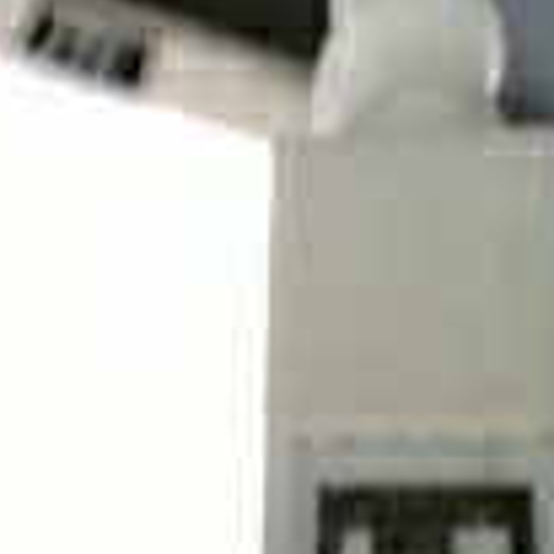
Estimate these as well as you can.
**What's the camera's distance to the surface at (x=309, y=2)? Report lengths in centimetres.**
17.5

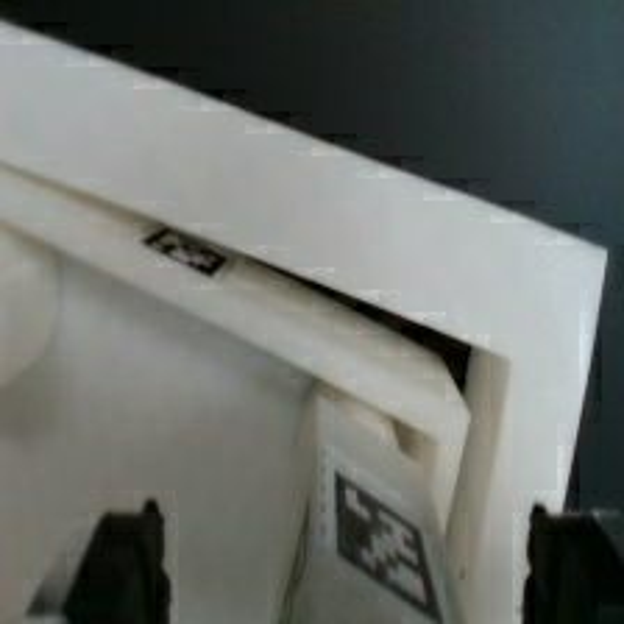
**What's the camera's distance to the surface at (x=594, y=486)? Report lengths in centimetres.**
14.6

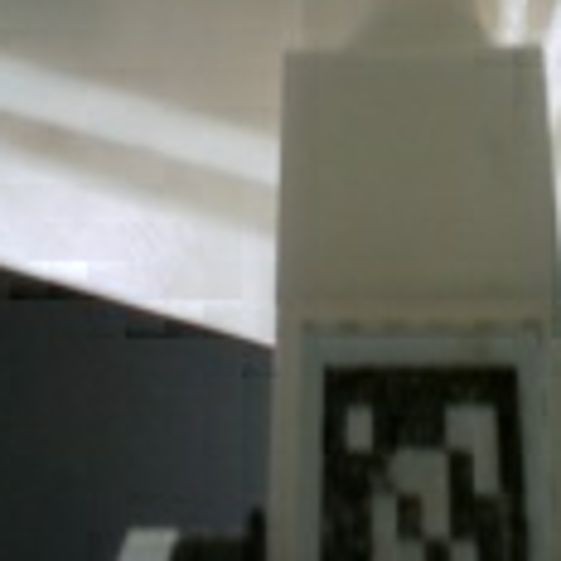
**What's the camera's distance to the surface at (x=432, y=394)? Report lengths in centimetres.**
6.7

